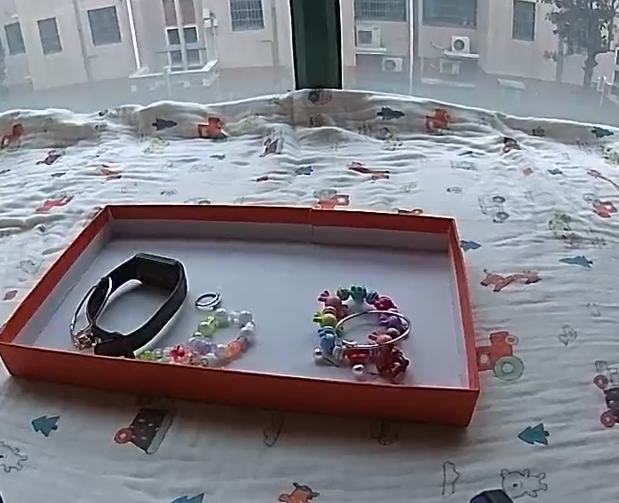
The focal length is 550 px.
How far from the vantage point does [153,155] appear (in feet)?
2.02

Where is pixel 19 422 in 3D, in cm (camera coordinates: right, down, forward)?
(-17.6, 10.2, 28.8)

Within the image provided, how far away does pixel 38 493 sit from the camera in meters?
0.24

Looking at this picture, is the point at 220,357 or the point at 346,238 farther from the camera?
the point at 346,238

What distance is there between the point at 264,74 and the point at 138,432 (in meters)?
0.51

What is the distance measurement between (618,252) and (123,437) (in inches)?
17.10

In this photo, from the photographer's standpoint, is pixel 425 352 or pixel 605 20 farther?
pixel 605 20

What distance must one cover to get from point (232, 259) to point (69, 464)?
215 millimetres

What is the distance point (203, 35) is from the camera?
653 millimetres

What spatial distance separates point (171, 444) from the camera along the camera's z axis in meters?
0.28

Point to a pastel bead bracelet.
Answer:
(217, 341)

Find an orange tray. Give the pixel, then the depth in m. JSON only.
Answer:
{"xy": [230, 387], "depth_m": 0.294}

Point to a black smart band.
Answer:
(150, 292)

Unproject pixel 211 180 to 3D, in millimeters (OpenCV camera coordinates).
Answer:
(-100, -75, 560)

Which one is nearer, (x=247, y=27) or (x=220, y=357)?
(x=220, y=357)

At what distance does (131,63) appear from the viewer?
67.2 cm

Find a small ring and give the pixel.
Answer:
(210,298)

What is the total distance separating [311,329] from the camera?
361 mm

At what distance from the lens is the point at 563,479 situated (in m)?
0.25

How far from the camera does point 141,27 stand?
2.124ft

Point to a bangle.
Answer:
(359, 336)

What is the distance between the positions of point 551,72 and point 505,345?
18.47 inches
